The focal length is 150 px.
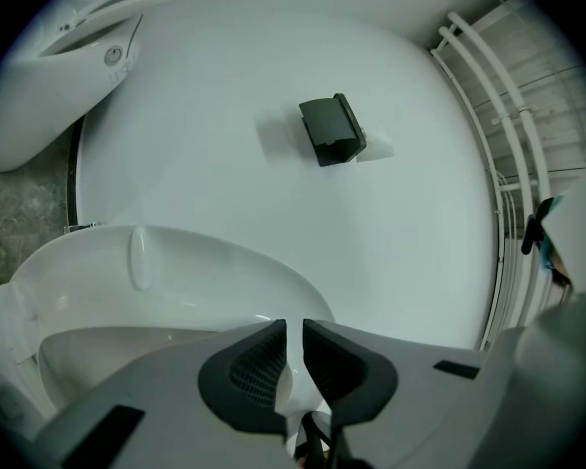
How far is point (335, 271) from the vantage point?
16.97 inches

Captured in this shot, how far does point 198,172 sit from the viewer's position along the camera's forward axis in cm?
36.4

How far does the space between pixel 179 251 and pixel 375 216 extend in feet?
1.944

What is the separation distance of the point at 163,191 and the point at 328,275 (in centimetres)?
53.9

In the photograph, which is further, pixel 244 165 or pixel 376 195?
pixel 376 195

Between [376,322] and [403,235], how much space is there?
13.25 inches

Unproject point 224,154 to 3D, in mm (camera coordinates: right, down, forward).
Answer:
(-189, -224, 375)

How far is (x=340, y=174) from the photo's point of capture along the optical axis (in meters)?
0.430

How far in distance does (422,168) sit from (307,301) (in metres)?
0.696

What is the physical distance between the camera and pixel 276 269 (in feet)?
1.326

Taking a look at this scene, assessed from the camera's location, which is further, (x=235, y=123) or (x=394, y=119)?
(x=394, y=119)

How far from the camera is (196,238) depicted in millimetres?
366

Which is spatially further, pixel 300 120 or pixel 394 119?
pixel 394 119

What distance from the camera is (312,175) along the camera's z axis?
0.415 metres

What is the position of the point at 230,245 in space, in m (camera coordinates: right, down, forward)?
(-0.166, 0.028, 0.383)

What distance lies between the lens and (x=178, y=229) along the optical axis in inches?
14.00

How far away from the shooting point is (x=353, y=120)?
32.4 cm

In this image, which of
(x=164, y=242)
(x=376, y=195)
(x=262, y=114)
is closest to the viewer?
(x=164, y=242)

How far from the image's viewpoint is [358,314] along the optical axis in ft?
1.479

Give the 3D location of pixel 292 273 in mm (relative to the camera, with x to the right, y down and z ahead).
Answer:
(-1, 109, 411)

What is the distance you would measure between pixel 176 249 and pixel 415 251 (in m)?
0.806

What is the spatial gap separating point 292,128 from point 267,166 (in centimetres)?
14.8

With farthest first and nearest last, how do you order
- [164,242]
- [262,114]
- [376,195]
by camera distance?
[376,195]
[262,114]
[164,242]
